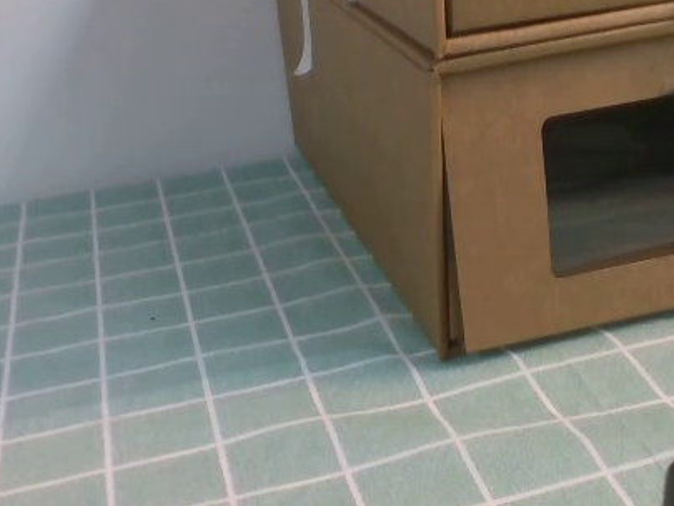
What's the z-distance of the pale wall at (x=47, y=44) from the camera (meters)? 0.673 m
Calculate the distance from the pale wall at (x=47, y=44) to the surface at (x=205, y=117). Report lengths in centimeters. 11.3 cm
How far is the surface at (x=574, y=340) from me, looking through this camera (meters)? 0.477 m
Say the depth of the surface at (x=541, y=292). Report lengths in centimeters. 45.6 cm
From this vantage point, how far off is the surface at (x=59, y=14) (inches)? 26.3 in
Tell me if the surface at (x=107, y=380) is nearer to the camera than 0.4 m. no
